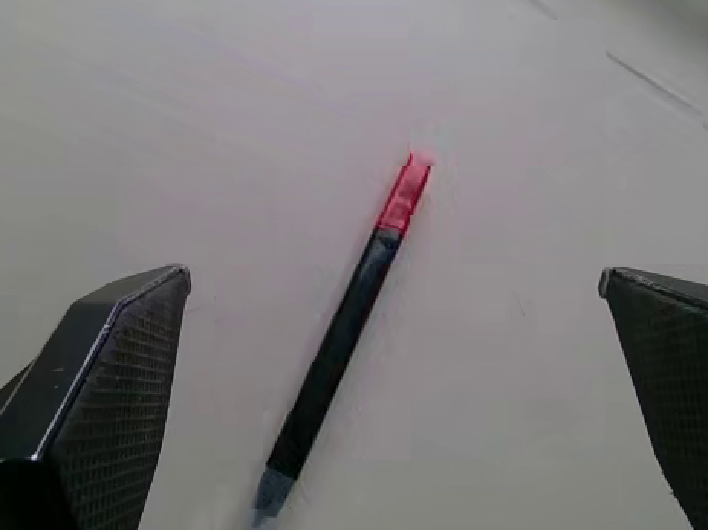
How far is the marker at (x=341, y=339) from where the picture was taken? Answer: Roughly 18.6 cm from the viewpoint.
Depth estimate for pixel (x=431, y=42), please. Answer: That's 25.5 cm.
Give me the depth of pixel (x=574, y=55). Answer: About 29.8 cm from the camera.
